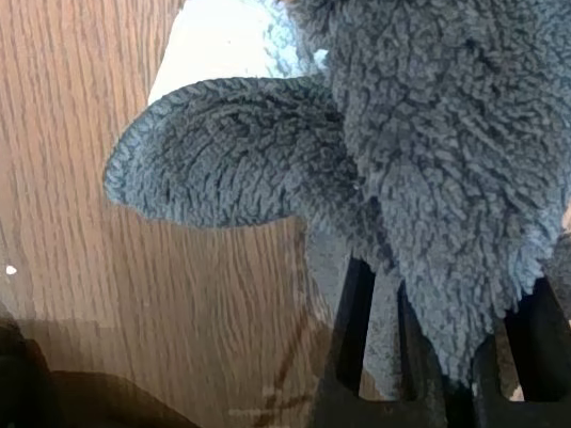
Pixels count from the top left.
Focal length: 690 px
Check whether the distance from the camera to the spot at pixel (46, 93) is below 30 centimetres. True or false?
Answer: false
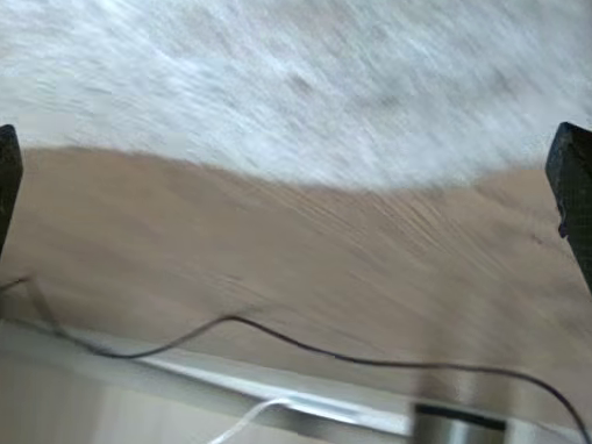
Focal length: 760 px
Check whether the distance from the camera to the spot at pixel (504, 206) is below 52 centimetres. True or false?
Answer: true
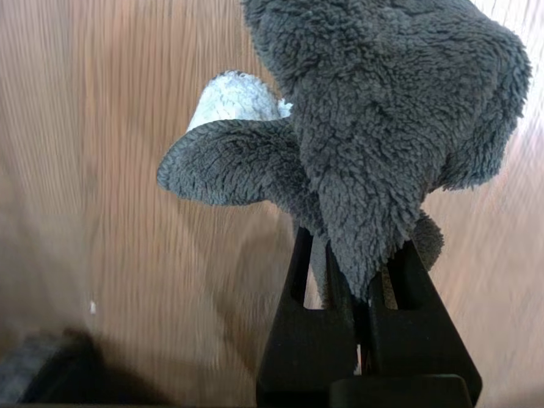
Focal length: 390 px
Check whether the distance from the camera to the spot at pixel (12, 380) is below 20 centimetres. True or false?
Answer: false
